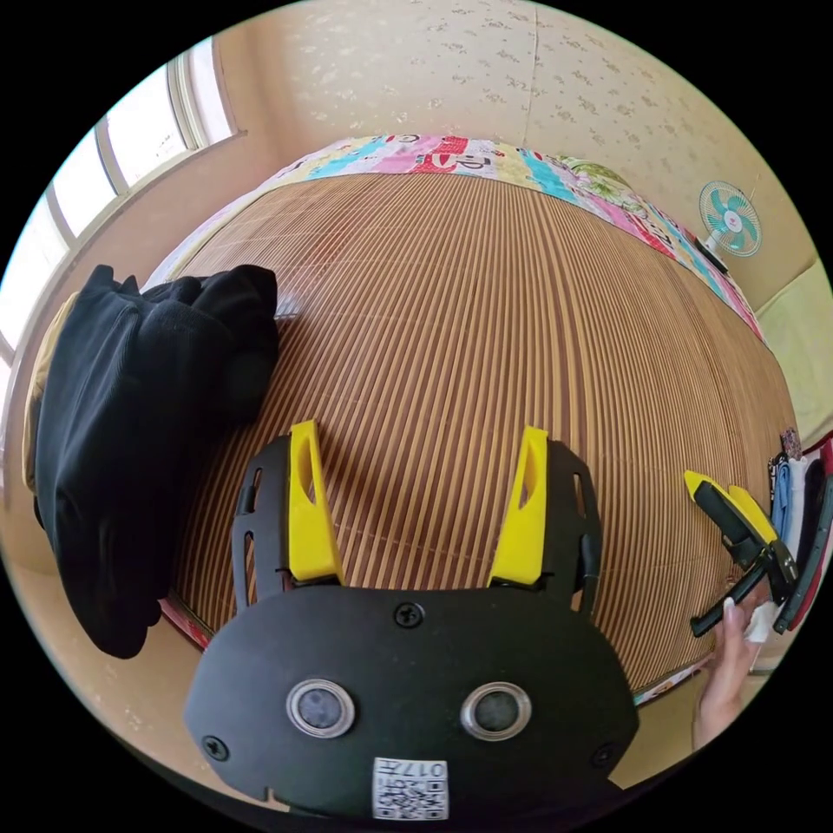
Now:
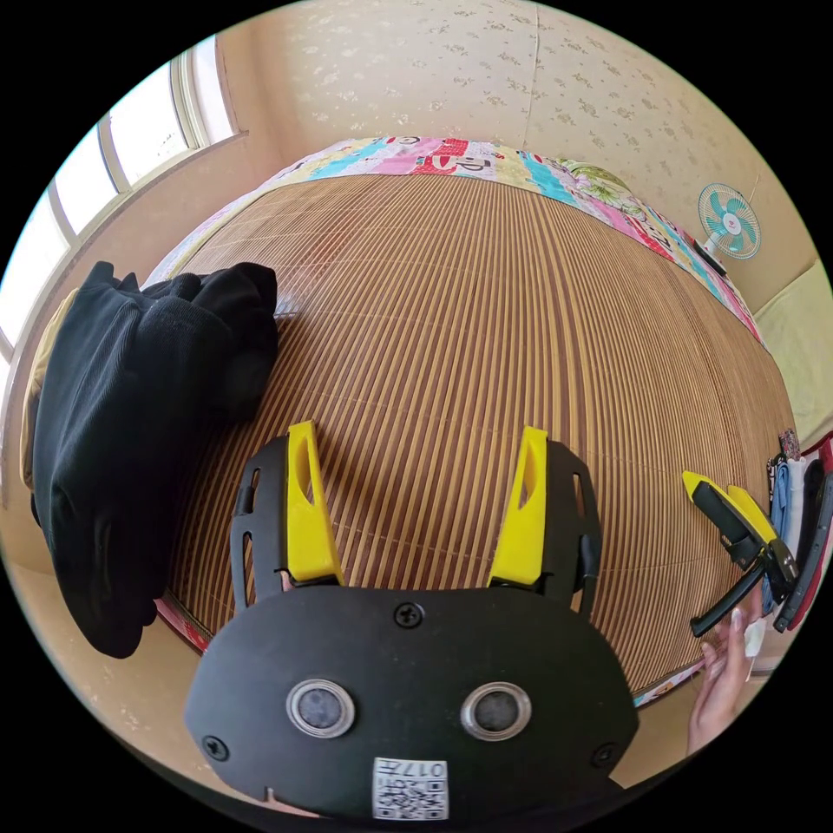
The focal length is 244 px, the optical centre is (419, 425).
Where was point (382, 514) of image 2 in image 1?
moved
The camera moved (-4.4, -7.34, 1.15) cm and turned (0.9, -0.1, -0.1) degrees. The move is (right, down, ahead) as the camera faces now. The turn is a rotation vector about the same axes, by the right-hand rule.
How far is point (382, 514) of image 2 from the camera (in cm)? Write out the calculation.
Same point in image 1: it moved, so can't triangulate
Depth by eye ≈ 11.3 cm
